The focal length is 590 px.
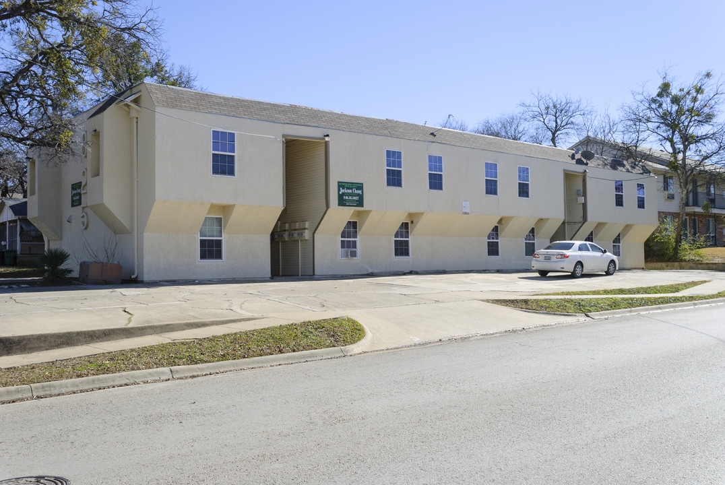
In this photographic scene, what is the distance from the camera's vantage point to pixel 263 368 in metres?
9.09

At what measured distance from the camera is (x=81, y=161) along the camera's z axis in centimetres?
2423

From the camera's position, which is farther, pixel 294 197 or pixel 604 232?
pixel 604 232

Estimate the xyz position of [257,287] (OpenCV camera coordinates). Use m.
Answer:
(-3.41, 1.45, 18.95)

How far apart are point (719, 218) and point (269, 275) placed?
49356mm

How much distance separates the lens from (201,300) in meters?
15.1

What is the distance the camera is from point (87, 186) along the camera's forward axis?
75.2ft

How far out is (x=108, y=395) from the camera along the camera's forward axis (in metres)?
7.36

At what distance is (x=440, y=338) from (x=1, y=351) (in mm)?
7839

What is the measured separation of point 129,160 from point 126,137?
89 centimetres

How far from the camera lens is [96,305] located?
13492mm

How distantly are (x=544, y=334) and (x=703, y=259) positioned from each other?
32835 mm

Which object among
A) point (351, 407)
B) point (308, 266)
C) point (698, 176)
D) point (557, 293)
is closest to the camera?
point (351, 407)

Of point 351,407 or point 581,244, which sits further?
point 581,244

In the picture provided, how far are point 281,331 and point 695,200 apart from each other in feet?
167

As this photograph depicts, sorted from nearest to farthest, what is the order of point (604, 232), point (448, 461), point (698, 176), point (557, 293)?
point (448, 461)
point (557, 293)
point (604, 232)
point (698, 176)

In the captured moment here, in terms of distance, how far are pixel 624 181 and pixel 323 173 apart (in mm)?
22190

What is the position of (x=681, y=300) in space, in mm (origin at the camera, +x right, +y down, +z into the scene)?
(9804, 1791, 18031)

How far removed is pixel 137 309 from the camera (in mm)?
13008

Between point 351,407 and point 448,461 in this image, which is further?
point 351,407

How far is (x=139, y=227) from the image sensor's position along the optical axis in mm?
20656

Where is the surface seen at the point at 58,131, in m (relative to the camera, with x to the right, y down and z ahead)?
(-10.90, -3.99, 21.02)

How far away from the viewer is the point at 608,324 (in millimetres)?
13617
